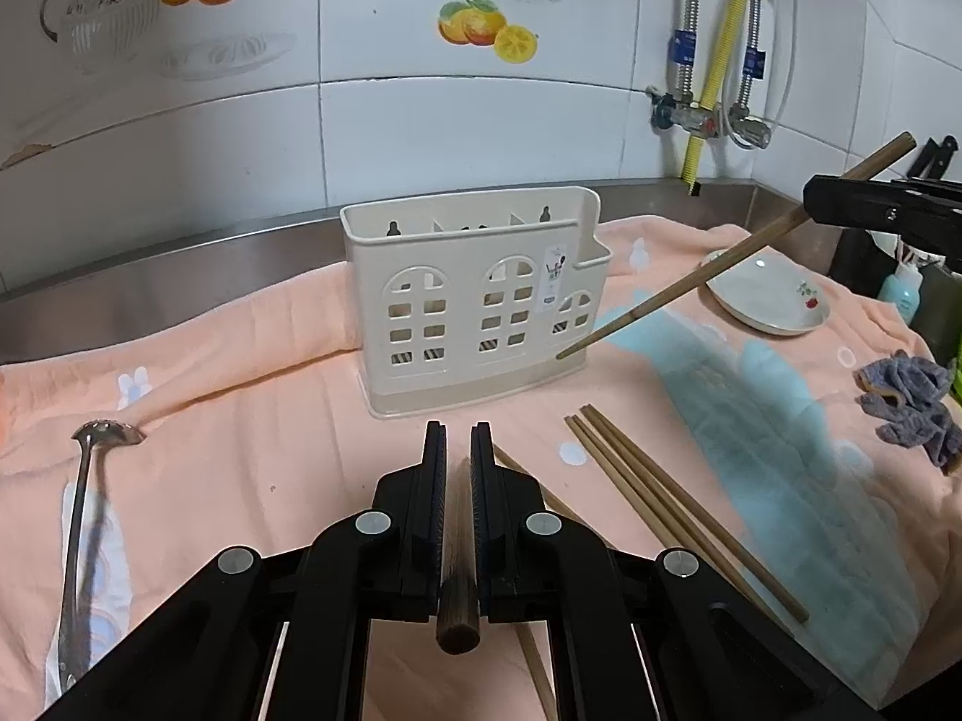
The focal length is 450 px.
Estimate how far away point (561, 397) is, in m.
0.344
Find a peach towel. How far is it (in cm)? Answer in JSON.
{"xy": [252, 434], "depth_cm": 28.9}
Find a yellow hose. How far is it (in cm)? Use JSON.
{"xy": [738, 22], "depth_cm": 35.3}
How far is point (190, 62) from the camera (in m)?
0.242
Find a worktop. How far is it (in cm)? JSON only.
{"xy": [152, 283], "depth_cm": 29.3}
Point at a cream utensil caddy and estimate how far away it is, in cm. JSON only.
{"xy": [476, 307], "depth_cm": 28.7}
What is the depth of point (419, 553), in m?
0.073
